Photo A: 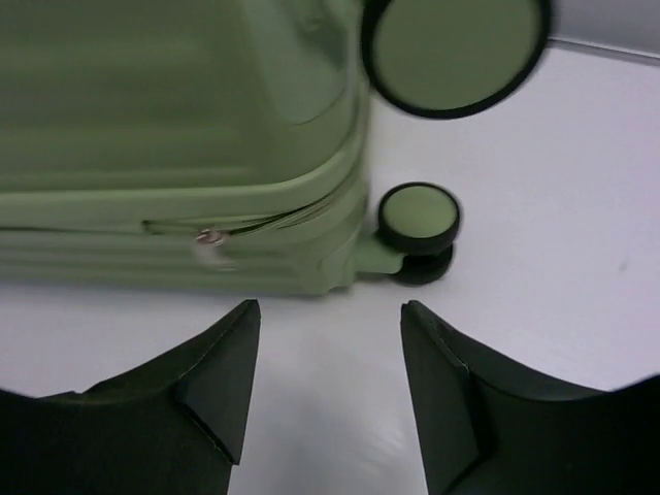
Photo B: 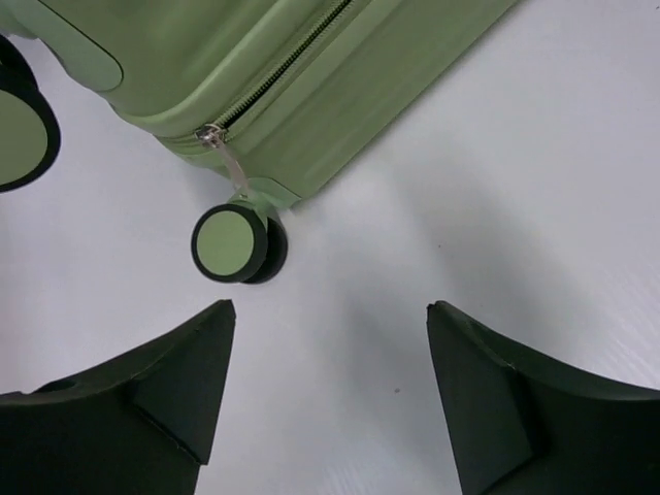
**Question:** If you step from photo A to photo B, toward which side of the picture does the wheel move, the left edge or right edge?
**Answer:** left edge

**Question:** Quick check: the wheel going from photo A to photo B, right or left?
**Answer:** left

